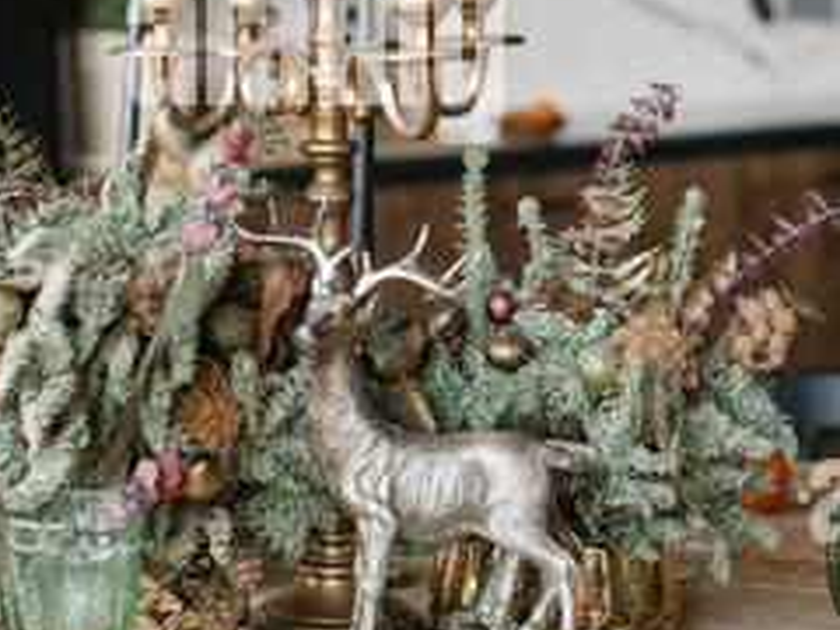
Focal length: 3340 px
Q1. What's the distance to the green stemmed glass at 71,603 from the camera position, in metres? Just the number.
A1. 1.633

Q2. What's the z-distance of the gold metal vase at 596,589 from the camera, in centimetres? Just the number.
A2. 183.7

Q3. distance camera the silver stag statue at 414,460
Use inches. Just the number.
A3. 68.5

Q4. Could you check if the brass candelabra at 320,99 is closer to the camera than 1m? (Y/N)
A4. N.

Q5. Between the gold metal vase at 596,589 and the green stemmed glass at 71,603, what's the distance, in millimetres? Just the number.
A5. 342

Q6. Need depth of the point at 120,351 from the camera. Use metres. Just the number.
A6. 1.692

